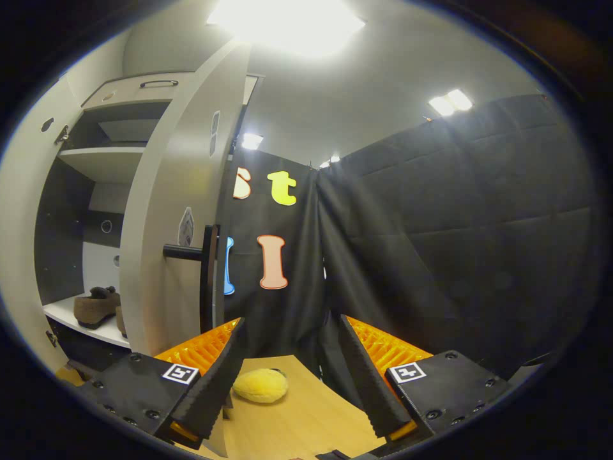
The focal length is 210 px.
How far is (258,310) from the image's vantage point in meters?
0.924

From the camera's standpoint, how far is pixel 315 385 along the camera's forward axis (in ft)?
2.063

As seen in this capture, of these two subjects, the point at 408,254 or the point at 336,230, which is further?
the point at 336,230

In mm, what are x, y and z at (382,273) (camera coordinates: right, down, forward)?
(317, 200, 793)

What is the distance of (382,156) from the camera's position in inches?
34.50

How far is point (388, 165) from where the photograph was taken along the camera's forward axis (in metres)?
0.839

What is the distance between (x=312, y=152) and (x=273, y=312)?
4.145ft

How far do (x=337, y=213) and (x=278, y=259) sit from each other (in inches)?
16.44

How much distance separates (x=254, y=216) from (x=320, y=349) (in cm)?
93.9

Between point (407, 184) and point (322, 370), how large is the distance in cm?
121.5

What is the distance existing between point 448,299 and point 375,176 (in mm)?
682

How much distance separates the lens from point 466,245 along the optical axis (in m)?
0.516

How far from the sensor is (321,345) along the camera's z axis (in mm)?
1013

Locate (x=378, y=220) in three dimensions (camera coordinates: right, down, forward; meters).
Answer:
(0.316, -0.047, 0.851)

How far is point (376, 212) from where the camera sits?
869mm

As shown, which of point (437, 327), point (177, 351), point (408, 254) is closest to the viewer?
point (177, 351)

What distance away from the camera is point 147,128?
364 millimetres

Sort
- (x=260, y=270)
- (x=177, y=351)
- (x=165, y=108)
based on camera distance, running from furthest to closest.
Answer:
(x=260, y=270) > (x=165, y=108) > (x=177, y=351)

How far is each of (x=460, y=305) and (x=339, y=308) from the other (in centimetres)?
62.2

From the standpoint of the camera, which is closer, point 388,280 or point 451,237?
point 451,237

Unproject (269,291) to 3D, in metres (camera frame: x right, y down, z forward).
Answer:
(-0.185, 0.352, 0.974)

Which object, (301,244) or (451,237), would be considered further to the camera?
(301,244)

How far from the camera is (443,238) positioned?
594mm
